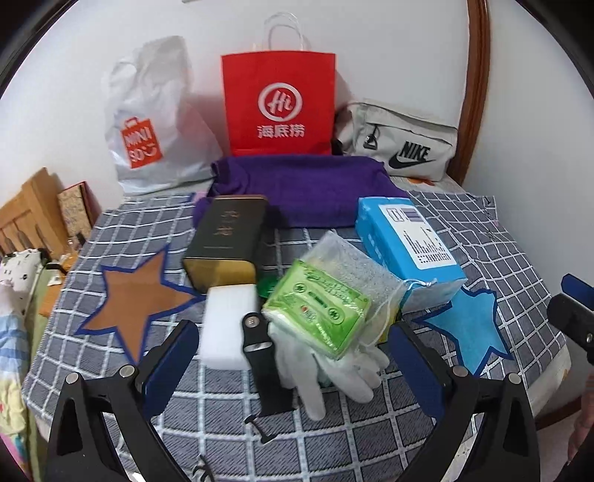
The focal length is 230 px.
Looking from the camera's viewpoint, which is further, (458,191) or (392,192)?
(458,191)

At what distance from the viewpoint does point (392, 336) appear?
103 millimetres

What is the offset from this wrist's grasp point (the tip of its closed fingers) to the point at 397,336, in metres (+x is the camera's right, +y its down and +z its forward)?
(0.051, 0.004, -0.032)

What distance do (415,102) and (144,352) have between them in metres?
0.813

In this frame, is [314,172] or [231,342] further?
[314,172]

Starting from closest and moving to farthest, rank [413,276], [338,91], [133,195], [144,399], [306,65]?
1. [144,399]
2. [413,276]
3. [306,65]
4. [133,195]
5. [338,91]

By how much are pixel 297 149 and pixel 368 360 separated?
43.9 cm

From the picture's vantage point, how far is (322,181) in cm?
43.8

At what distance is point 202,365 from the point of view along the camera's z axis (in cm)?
19.0

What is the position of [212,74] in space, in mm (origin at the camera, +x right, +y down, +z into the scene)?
(-196, -444, 393)

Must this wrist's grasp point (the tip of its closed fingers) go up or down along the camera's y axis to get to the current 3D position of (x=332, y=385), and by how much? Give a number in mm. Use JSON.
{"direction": "down", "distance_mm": 82}

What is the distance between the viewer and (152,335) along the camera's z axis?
0.206 meters

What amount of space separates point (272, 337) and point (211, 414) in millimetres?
95

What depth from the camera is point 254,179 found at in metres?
0.438

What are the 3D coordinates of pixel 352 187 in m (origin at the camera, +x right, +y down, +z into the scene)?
(0.116, -0.139, 0.426)

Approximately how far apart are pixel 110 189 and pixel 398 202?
81.1 centimetres

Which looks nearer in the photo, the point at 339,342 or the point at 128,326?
the point at 339,342

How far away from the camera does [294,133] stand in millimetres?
435

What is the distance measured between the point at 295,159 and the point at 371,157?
0.174m

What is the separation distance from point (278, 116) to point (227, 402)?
1.586 ft

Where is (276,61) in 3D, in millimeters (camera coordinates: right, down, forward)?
(-33, -380, 319)

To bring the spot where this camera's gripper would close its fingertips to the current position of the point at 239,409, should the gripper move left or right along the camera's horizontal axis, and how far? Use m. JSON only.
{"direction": "left", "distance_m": 0.047}

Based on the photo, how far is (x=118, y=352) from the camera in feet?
0.606

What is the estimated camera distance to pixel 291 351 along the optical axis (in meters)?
0.171

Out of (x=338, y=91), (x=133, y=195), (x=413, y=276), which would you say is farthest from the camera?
(x=338, y=91)

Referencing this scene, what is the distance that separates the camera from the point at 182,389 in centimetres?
17.1

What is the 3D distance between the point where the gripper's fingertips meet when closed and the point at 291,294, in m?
0.042
